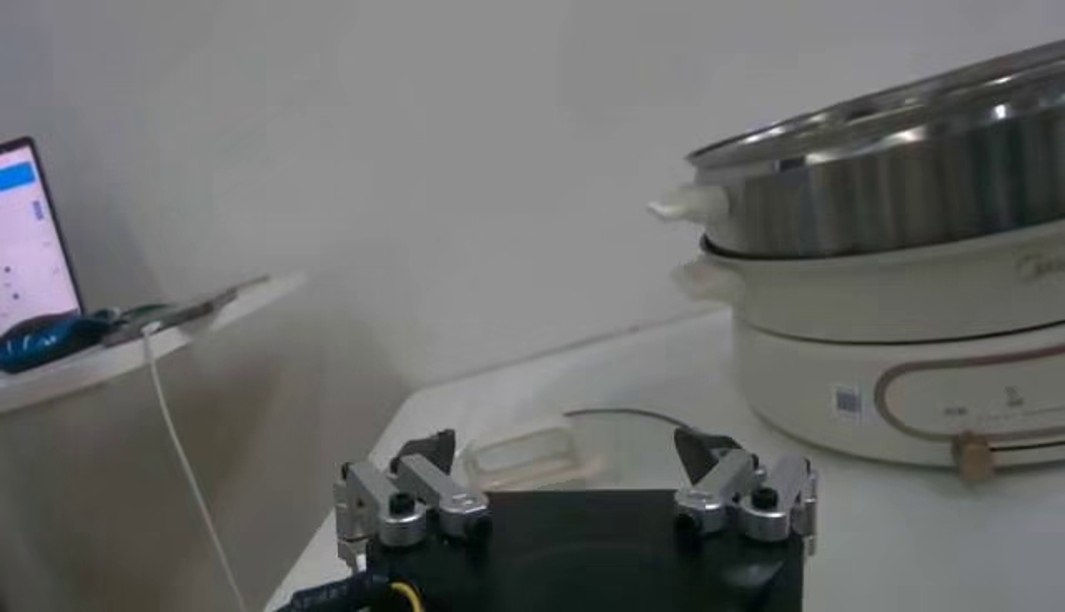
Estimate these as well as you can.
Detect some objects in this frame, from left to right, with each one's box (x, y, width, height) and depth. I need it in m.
blue computer mouse: [0, 311, 115, 62]; 0.451 m
laptop: [0, 136, 82, 198]; 0.693 m
white electric cooker: [651, 43, 414, 434]; 0.293 m
stainless steel steamer pot: [657, 42, 408, 217]; 0.263 m

